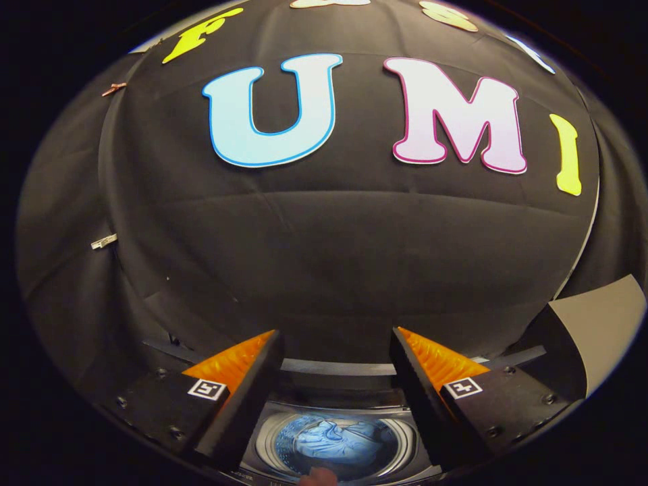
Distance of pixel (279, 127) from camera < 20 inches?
Yep

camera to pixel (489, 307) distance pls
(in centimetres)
About 46.9 centimetres

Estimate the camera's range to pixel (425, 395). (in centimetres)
About 6.4 centimetres

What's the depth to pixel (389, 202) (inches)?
About 14.9 inches

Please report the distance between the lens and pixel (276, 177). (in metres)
About 0.376 metres

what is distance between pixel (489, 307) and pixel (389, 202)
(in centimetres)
About 46.0 centimetres

